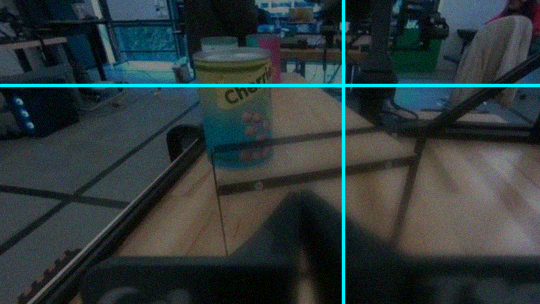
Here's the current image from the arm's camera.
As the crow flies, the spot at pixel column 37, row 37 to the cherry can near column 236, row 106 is 386 cm.
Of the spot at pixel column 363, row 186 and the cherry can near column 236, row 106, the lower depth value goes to the cherry can near column 236, row 106.
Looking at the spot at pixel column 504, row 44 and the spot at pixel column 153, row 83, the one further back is the spot at pixel column 153, row 83.
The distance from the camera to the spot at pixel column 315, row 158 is 27 cm.
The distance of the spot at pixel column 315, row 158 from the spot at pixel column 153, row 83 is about 441 cm.
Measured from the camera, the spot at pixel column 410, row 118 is 68 cm away.
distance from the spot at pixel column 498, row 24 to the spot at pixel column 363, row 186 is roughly 249 cm
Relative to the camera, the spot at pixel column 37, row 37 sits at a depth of 290 cm.
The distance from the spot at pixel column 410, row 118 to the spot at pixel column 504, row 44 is 216 cm.
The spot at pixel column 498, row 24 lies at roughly 208 cm from the camera.
